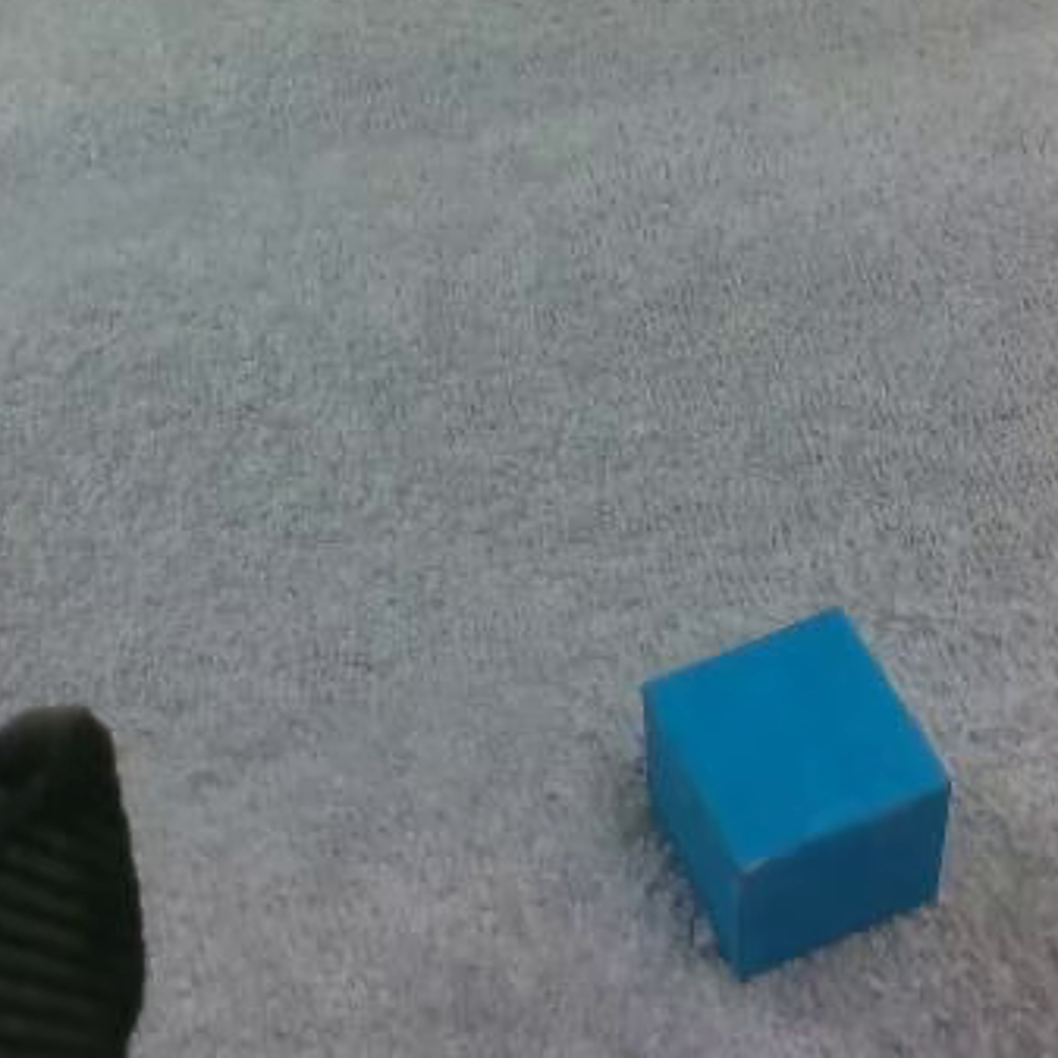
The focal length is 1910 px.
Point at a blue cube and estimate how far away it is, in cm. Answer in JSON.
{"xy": [798, 792], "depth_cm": 22.8}
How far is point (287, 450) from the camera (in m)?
0.317
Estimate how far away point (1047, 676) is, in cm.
27.4
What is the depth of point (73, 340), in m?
0.340
